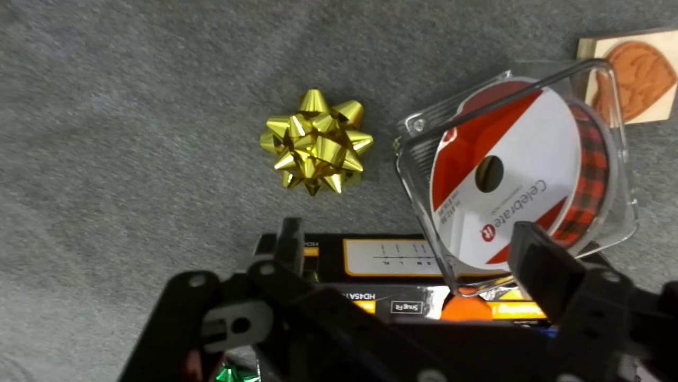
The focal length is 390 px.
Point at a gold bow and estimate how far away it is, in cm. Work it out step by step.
Pixel: (316, 141)
Edges: (281, 171), (362, 115)
Apparent span = √((362 − 281)² + (171 − 115)²) = 98 px
Real span ≈ 6.3 cm
Depth = focal length × real span / apparent span = 390 × 6.3 / 98 = 25.1 cm
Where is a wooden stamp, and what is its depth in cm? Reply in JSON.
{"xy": [641, 52], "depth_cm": 22.1}
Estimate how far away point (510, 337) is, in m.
0.092
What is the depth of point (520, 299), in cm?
25.5
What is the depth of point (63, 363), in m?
0.354
